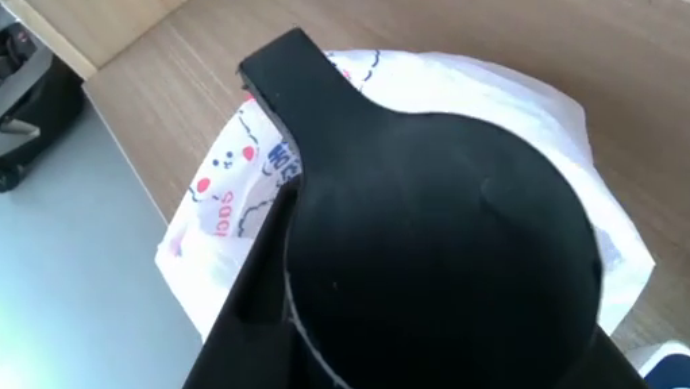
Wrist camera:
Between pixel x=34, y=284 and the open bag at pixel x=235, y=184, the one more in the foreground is the open bag at pixel x=235, y=184.
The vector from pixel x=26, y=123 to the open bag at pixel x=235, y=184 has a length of 1.43 m.
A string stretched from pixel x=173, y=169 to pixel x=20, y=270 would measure 1.27 m.
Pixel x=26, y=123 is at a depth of 1.39 m.
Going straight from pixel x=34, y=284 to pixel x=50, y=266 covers 0.07 m.
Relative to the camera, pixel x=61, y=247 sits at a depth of 1.37 m.
